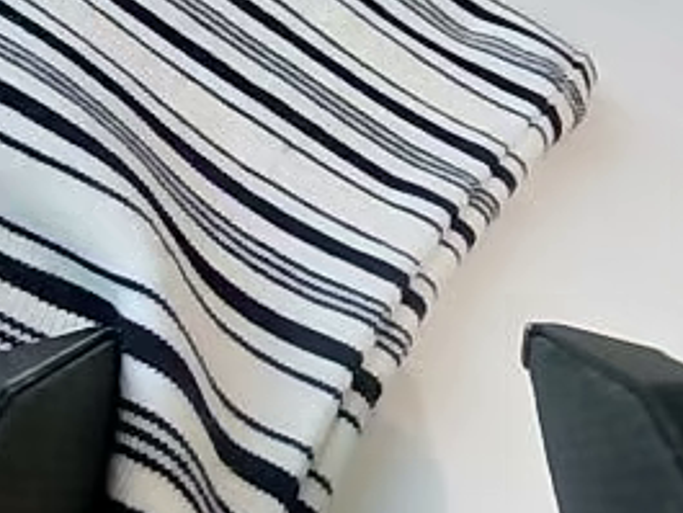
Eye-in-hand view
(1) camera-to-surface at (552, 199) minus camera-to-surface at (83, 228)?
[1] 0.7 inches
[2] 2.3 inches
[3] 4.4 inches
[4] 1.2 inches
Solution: 2
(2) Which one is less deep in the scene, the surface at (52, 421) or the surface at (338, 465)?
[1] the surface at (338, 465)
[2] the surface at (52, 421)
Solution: 2
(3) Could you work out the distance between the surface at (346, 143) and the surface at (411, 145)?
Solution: 0.5 inches
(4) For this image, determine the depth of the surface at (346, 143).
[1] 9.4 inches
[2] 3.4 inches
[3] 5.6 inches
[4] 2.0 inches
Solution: 3
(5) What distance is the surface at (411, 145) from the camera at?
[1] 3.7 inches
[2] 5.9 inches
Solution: 2
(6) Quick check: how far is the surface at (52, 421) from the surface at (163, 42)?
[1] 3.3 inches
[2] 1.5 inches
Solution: 1
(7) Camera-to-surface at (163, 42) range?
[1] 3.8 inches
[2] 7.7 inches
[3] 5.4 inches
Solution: 3
